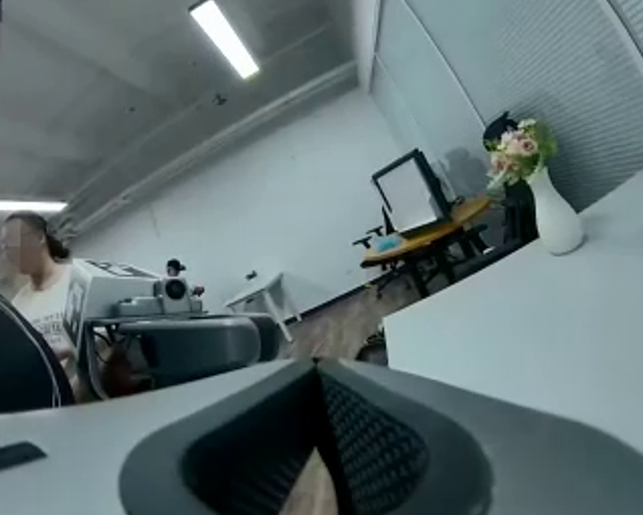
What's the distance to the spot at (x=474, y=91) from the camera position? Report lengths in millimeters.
Around 1526 mm.

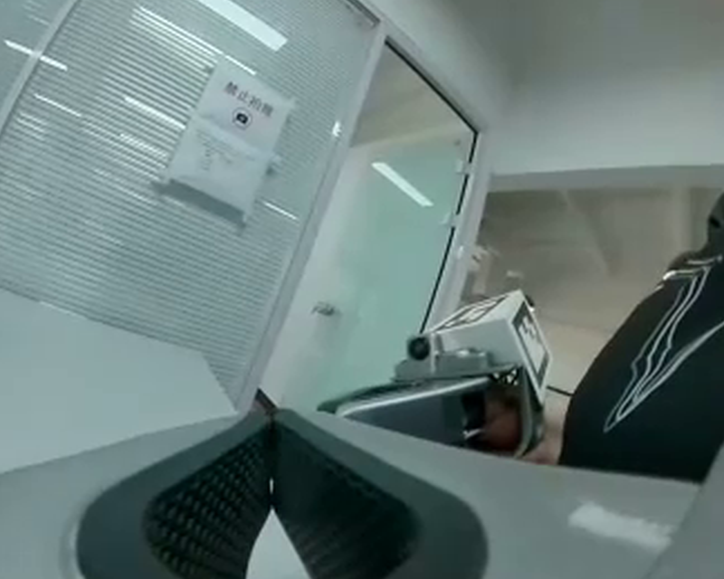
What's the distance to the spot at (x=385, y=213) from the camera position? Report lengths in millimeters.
Around 1985 mm.

